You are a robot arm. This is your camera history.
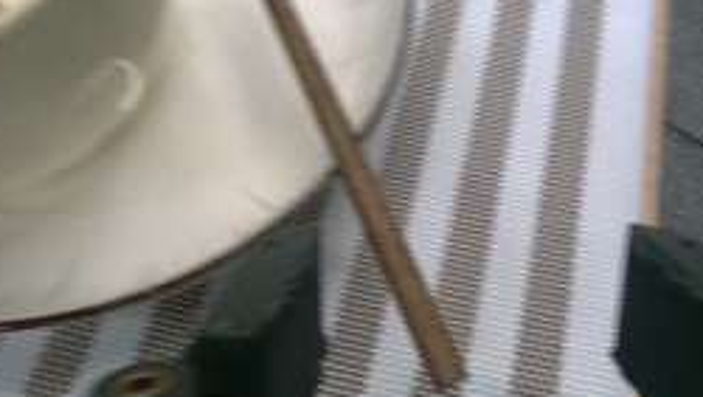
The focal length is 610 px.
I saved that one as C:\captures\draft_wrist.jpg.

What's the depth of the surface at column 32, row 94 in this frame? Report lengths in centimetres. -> 12 cm
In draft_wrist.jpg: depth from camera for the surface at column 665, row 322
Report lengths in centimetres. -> 8 cm
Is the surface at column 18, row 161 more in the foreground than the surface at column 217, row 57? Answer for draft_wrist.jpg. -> Yes
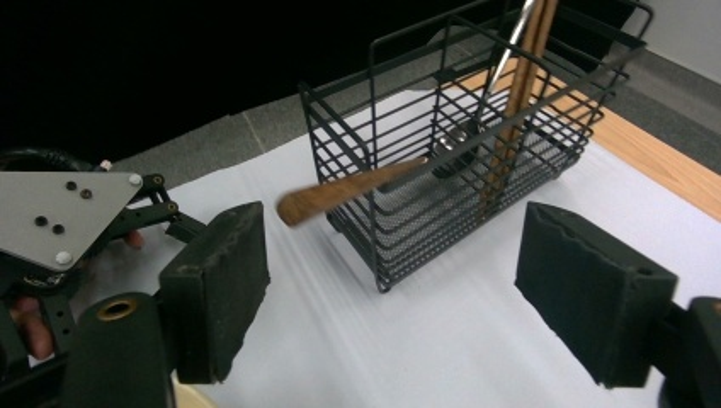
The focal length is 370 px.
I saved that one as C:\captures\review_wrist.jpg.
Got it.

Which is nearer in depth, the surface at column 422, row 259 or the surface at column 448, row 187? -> The surface at column 422, row 259
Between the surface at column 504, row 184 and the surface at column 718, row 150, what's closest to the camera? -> The surface at column 504, row 184
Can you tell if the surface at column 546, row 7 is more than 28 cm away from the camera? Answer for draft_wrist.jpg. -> No
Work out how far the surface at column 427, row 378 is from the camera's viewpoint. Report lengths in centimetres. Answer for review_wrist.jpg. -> 23 cm
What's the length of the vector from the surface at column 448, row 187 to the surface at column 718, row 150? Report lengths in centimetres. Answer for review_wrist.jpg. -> 143 cm
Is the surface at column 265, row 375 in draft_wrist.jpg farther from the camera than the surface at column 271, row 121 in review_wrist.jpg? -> No
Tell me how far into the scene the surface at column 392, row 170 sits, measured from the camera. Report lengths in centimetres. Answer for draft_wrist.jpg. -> 17 cm
